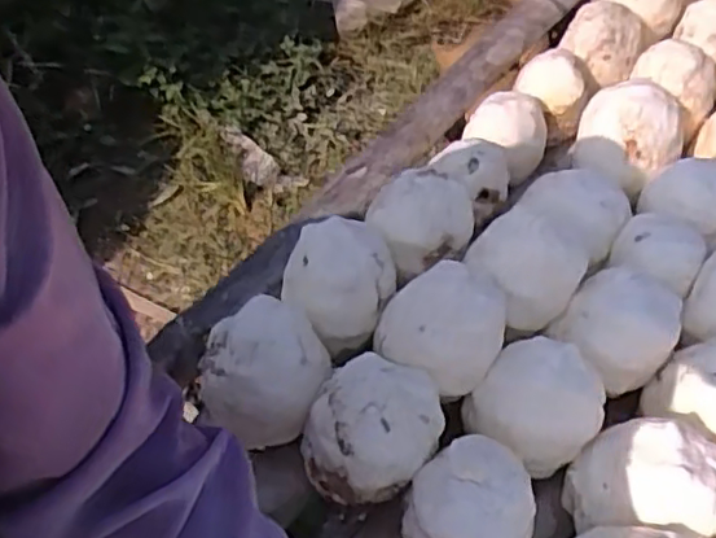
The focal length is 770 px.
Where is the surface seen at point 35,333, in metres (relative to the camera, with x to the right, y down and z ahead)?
(-0.114, 0.023, 0.273)

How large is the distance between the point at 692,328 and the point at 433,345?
188 millimetres

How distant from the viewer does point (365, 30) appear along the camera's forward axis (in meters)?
1.658

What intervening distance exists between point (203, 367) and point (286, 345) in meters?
0.061

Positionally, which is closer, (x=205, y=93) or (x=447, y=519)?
(x=447, y=519)

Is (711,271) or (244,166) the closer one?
(711,271)

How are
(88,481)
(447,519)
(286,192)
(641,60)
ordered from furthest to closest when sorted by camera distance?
(286,192) → (641,60) → (447,519) → (88,481)

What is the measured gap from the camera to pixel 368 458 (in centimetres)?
45.5

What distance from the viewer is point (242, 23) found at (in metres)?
1.572

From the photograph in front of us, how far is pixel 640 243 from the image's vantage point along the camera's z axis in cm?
55.5

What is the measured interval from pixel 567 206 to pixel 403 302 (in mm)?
151

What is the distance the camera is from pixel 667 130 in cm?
60.7

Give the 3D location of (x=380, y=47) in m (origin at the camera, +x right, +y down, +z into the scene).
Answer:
(0.048, -0.478, 1.668)

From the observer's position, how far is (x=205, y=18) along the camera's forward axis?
1542 mm

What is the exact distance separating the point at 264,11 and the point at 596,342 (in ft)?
4.194

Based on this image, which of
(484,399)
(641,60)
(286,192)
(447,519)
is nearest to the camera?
(447,519)

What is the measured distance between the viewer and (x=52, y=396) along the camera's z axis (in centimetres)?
28.9

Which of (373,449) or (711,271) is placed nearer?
(373,449)

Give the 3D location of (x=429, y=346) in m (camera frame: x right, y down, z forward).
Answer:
(0.045, 0.049, 0.486)

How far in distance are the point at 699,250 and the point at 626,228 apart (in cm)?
5.2

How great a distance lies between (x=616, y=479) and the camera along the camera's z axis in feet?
1.503

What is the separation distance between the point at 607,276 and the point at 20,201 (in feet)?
1.276

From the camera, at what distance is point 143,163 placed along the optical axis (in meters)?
1.517
